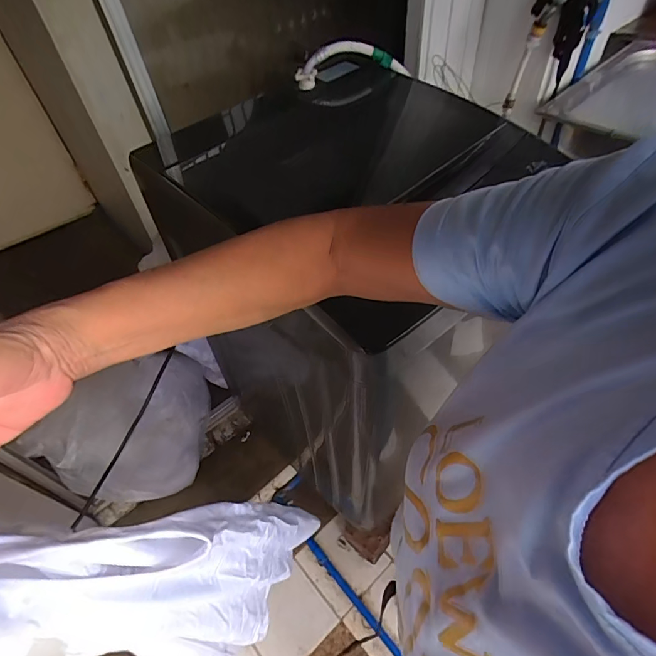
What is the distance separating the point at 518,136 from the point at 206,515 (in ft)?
2.391

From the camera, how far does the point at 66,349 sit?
0.828 ft

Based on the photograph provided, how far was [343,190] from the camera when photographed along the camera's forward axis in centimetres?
98.3

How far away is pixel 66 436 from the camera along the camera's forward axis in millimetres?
934

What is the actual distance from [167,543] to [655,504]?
1.282 ft

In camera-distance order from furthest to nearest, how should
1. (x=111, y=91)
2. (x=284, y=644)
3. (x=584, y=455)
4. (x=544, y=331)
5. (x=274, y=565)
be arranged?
1. (x=111, y=91)
2. (x=284, y=644)
3. (x=274, y=565)
4. (x=544, y=331)
5. (x=584, y=455)

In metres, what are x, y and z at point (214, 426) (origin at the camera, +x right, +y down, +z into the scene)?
(-0.375, 0.325, 1.370)

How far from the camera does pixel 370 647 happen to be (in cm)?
103.6

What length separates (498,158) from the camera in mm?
651

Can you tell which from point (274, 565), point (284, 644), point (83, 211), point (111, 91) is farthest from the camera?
point (83, 211)

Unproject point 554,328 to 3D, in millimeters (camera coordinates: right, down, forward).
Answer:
(115, 0, 210)

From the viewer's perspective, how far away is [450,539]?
233mm

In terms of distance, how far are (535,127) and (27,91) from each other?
6.708ft

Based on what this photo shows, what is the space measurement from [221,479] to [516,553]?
1.241 m

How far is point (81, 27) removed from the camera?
110.1 cm

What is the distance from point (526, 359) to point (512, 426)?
4.1 centimetres

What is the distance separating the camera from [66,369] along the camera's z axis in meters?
0.258

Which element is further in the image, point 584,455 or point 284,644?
point 284,644

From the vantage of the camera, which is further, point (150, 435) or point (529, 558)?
point (150, 435)

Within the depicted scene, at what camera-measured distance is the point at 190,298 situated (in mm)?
288

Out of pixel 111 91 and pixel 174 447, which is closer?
pixel 174 447

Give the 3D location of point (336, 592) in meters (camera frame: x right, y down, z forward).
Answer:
(0.023, 0.711, 1.113)

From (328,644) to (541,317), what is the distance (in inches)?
45.33
